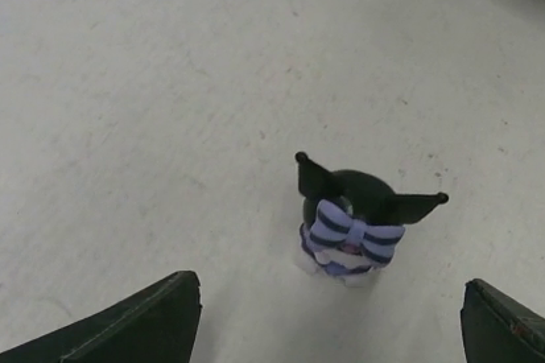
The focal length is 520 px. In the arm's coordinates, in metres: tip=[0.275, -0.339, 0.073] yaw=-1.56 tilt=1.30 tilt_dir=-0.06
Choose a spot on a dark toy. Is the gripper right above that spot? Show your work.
Dark toy: at (355, 215)
Spot straight below the gripper: (297, 330)
Offset right in the image ≈ 0.009 m
Offset up in the image ≈ 0.028 m
Image right, in the arm's axes = (cos(yaw), sin(yaw)) = (cos(-1.56), sin(-1.56)) = (0.011, -1.000)
Image up, in the arm's axes = (-sin(yaw), cos(yaw)) = (1.000, 0.011)
Move = offset right × image right + offset up × image up = 0.009 × (0.011, -1.000) + 0.028 × (1.000, 0.011) = (0.028, -0.009) m
New position = tip + move = (0.275, -0.339) + (0.028, -0.009) = (0.303, -0.348) m
Distance to move = √(0.028² + (-0.009)²) = 0.029 m
Lined up (within 0.02 m)? 0.029 ≥ 0.02, so no
